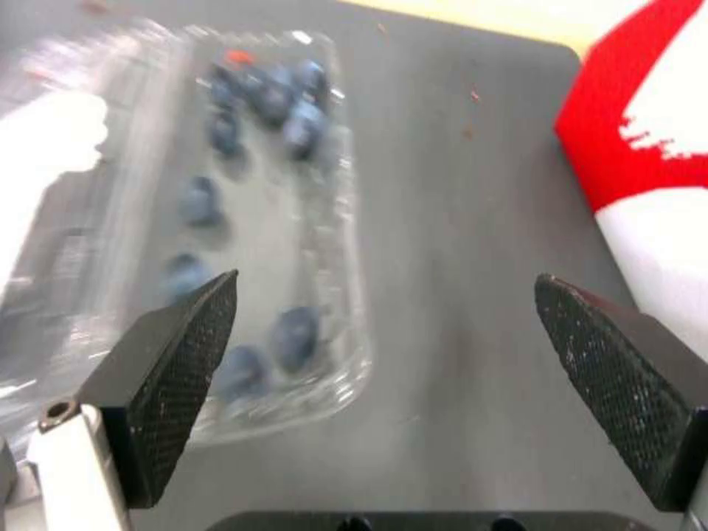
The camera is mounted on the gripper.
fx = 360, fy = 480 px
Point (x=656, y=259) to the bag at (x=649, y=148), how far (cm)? roughly 4.1 cm
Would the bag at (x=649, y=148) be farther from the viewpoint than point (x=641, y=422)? yes
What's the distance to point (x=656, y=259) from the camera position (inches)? roughly 6.8 in
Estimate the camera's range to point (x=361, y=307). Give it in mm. roughly 188 mm
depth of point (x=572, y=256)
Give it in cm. roughly 21.4 cm
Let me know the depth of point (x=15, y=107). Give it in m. roughly 0.249 m
